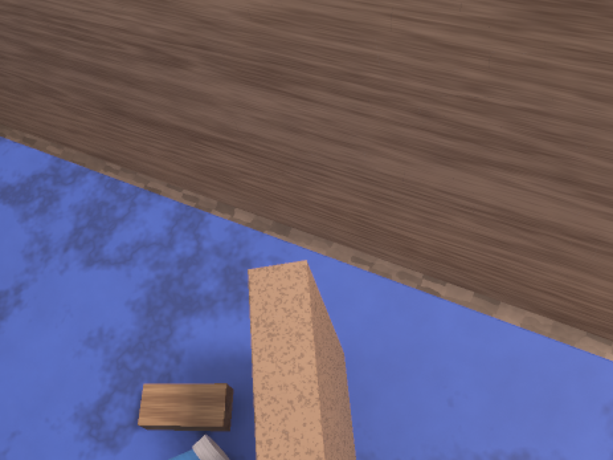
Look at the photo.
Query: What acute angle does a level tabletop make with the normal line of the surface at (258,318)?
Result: 90°.
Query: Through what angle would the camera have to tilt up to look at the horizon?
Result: 58°.
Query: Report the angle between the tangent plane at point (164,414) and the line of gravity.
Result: 90°.
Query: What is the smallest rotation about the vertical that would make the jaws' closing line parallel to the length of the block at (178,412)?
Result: 4°.
